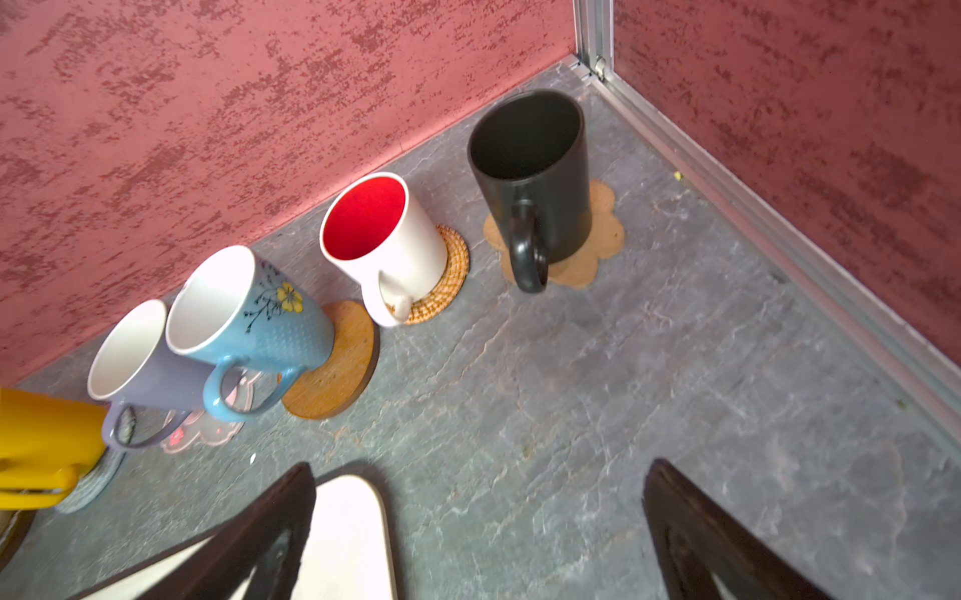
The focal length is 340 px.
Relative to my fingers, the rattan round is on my left.
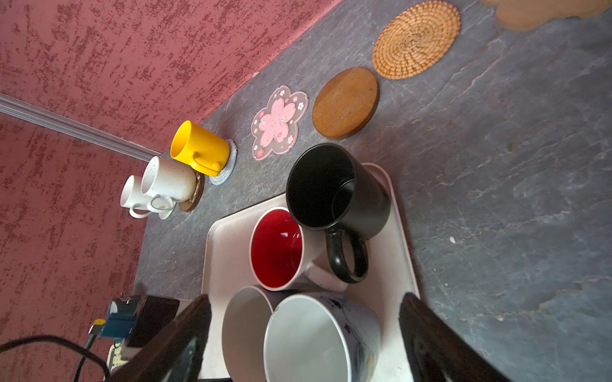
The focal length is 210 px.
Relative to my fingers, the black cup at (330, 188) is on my right.
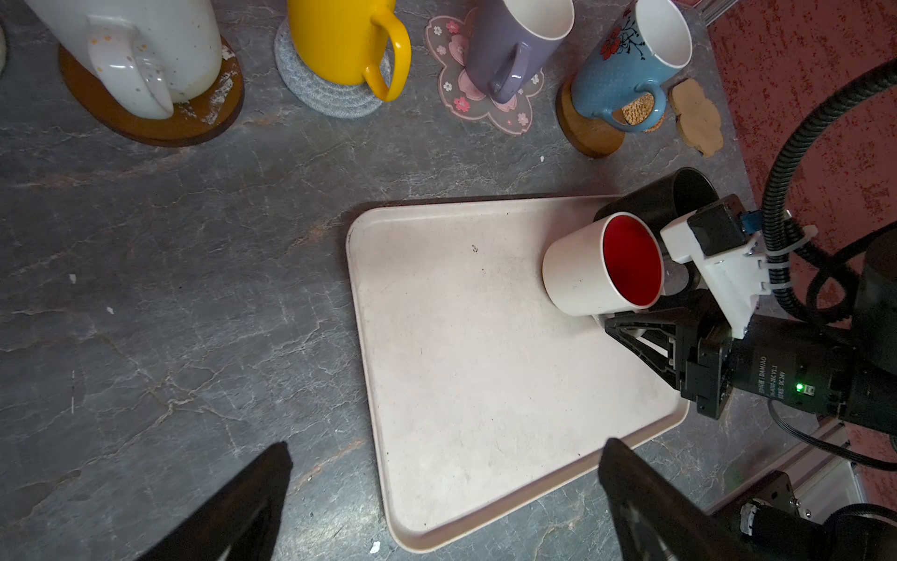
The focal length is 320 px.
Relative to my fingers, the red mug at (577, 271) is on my right.
